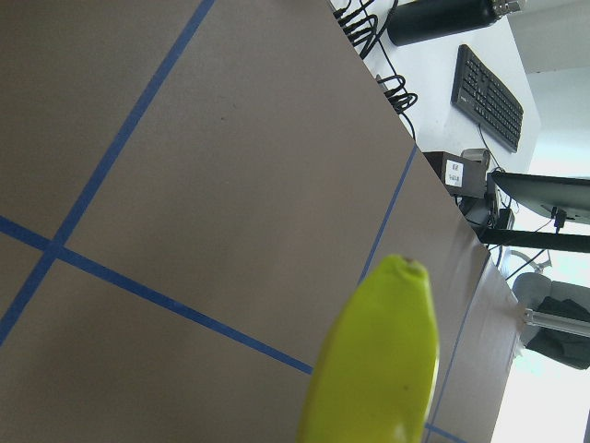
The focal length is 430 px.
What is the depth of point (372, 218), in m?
0.641
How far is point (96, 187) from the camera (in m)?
0.354
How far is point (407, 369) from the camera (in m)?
0.119
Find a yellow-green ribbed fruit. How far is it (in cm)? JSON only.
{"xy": [370, 392], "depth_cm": 11.9}
